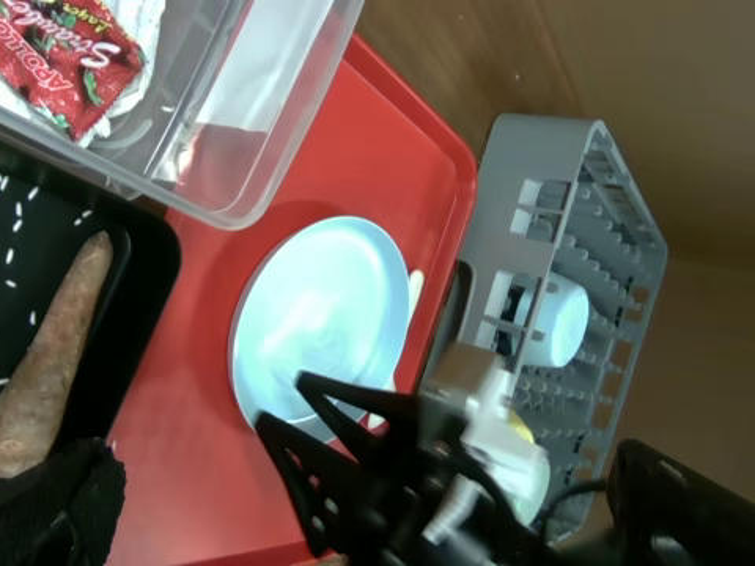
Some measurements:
Along the gripper's pointing direction, how far is the fingertip plane from the light blue plate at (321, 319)?
=> 281mm.
